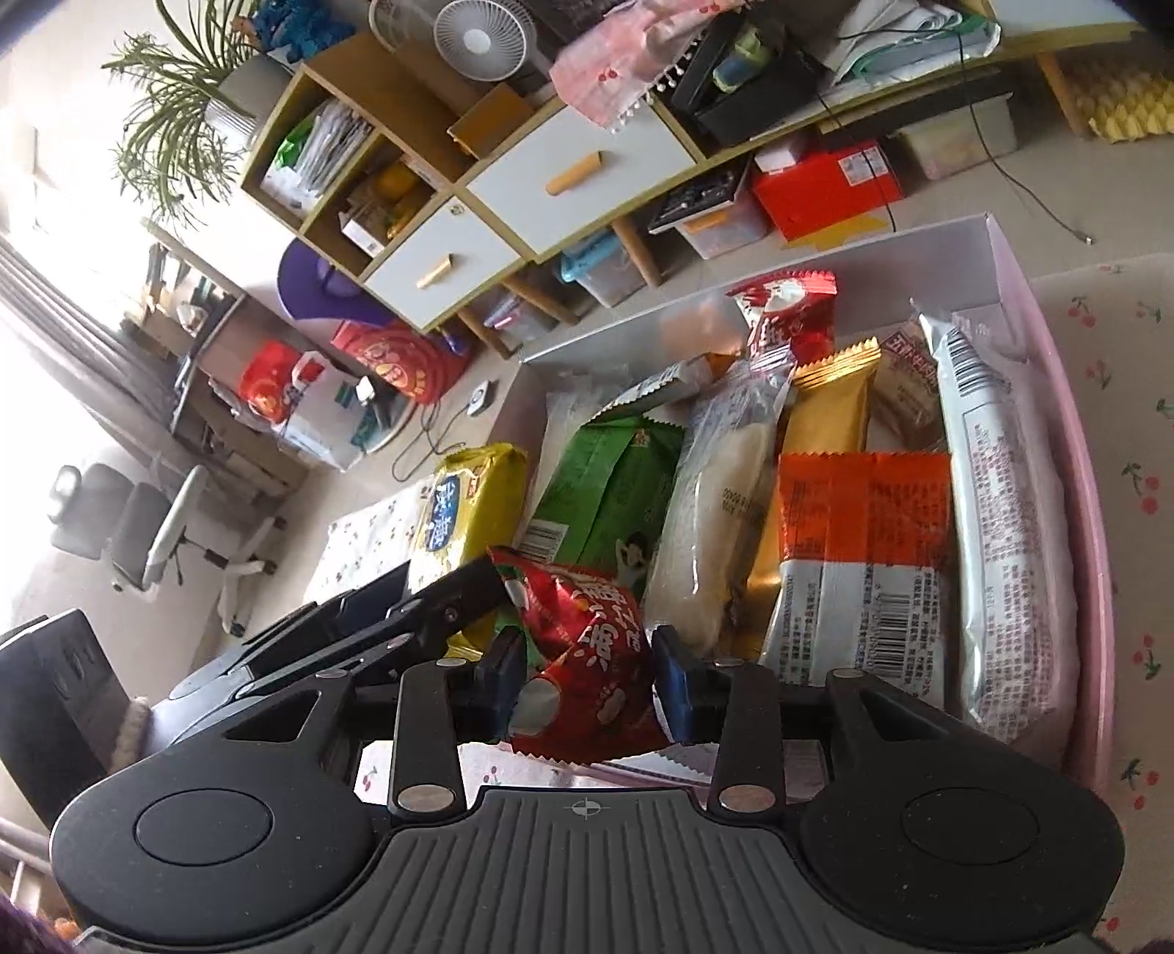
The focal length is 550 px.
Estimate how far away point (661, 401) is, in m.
0.221
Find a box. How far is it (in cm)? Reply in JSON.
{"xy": [821, 190], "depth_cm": 69.7}
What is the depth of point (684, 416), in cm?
22.1
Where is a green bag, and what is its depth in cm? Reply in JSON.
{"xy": [596, 518], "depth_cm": 19.6}
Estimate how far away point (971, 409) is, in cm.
11.8
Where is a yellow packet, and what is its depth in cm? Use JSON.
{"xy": [470, 514], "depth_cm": 20.0}
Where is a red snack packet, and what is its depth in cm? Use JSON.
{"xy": [585, 710], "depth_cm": 11.6}
